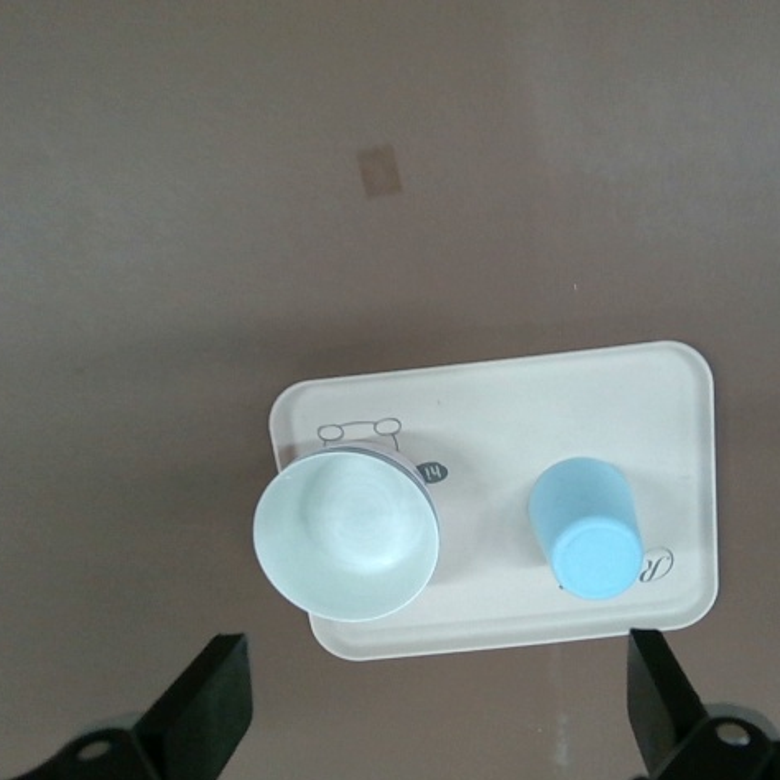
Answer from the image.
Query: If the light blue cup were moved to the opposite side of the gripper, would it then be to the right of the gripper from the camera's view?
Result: no
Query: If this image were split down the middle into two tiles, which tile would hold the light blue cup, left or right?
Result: right
